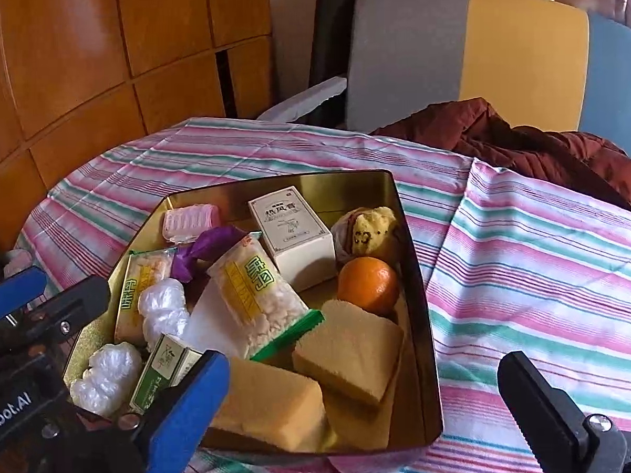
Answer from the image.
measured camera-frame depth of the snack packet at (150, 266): 26 cm.
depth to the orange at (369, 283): 23 cm.
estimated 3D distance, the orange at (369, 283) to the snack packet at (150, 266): 21 cm.
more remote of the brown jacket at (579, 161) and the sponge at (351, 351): The brown jacket.
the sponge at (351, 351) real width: 6 cm.
